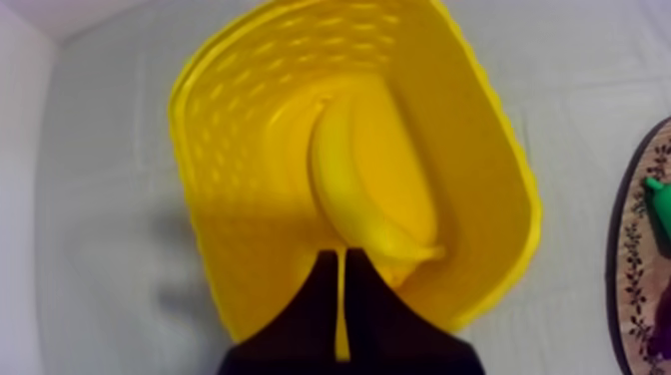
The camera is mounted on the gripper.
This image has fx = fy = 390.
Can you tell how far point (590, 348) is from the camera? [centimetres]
25.7
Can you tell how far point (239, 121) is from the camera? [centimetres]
28.5
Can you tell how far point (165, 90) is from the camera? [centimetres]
35.6
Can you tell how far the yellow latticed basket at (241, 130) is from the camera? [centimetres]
29.0
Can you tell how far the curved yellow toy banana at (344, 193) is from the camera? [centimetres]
29.8
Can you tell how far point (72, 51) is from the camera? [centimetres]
39.5
